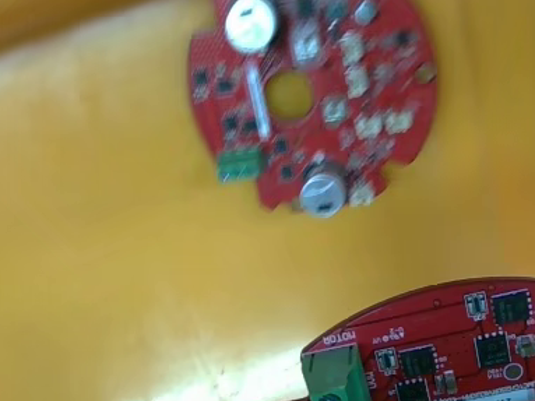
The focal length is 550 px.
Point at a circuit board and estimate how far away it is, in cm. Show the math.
Position in the image: (373, 78)
Edges: (193, 109), (432, 53)
Size in pixels = sqrt((432 - 193)^2 + (109 - 53)^2) = 245 px
Physical size: about 9.0 cm
Depth = focal length * physical size / size in pixels = 550 * 9.0 / 245 = 20.2 cm
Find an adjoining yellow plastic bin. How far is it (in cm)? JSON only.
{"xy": [130, 323], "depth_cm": 25.0}
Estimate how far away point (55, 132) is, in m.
0.209
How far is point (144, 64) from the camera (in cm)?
20.1
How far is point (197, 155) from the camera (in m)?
0.218
